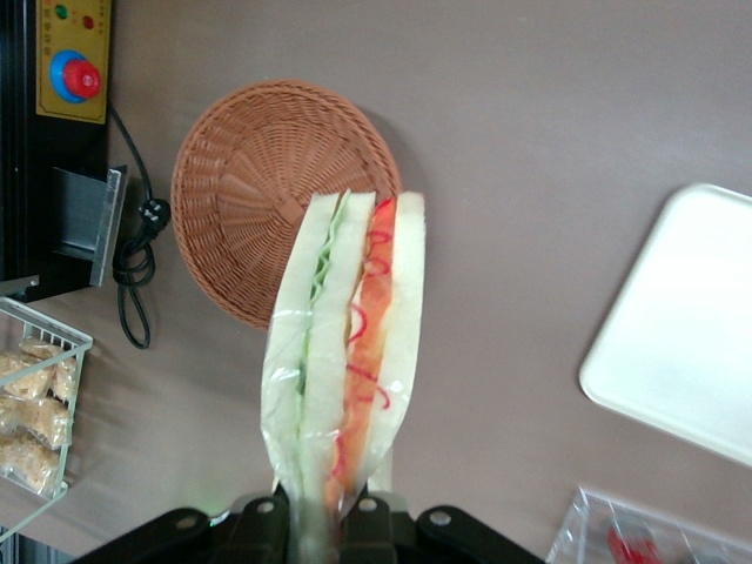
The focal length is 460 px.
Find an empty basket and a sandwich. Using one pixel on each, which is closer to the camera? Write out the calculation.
Empty basket: pixel (252, 194), depth ≈ 57.1 cm
Sandwich: pixel (346, 353), depth ≈ 14.4 cm
Compare the depths: 14.4 < 57.1
Closer: sandwich
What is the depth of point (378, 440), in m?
0.136
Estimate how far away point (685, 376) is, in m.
0.509
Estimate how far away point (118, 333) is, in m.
0.689
